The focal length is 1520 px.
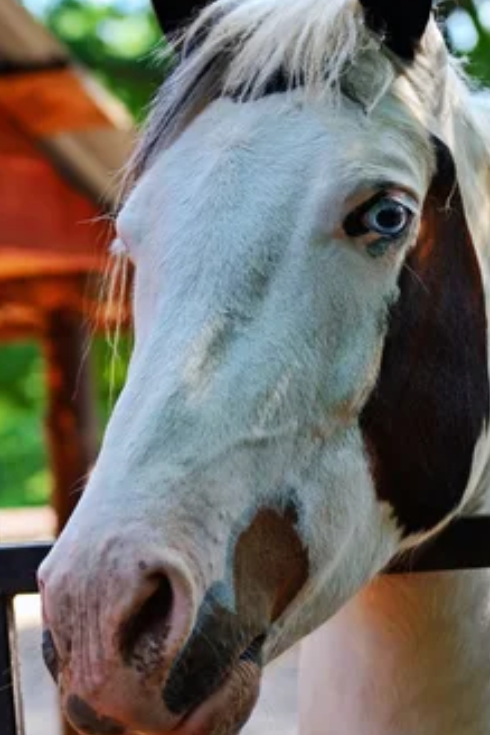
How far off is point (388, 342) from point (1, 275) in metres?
3.36

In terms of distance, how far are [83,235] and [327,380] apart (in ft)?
10.2

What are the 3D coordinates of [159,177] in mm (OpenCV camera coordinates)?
(-99, -222, 1807)

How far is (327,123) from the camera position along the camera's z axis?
1.77 m

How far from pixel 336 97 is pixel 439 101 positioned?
0.20 metres

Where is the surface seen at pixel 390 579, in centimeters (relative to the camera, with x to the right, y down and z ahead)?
(18, 27, 192)

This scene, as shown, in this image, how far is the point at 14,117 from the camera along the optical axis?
4382mm

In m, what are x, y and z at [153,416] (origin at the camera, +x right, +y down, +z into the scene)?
(-0.09, 0.05, 1.52)

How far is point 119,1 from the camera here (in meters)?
10.7

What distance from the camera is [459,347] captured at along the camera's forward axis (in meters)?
1.85

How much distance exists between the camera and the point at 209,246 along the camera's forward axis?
1657 millimetres

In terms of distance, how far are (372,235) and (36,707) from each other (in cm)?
446

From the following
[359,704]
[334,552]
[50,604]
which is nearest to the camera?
[50,604]

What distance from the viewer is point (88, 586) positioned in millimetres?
1381

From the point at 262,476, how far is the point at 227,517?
9 cm

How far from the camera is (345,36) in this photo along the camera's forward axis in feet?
6.06

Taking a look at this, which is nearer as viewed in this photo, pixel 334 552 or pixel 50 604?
pixel 50 604

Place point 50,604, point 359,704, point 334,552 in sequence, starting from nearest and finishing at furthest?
1. point 50,604
2. point 334,552
3. point 359,704

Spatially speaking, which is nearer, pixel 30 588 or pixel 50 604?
pixel 50 604

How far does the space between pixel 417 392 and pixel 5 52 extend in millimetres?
2729

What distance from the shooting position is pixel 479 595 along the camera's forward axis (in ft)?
6.42

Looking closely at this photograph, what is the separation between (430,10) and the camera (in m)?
1.92

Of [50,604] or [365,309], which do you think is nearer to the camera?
[50,604]
